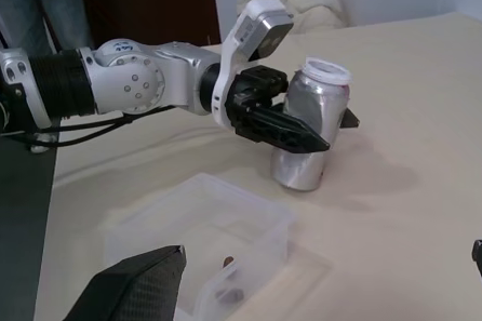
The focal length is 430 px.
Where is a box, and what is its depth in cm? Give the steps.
Pixel: (203, 245)
Edges: (149, 201), (263, 286)
Apparent size = √((263 − 149)² + (286 − 201)²) = 142 px
Physical size ≈ 10.7 cm
Depth = focal length × physical size / apparent size = 430 × 10.7 / 142 = 32.4 cm
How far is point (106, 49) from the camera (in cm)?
36.7
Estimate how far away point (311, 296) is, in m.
0.32
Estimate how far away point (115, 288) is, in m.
0.07
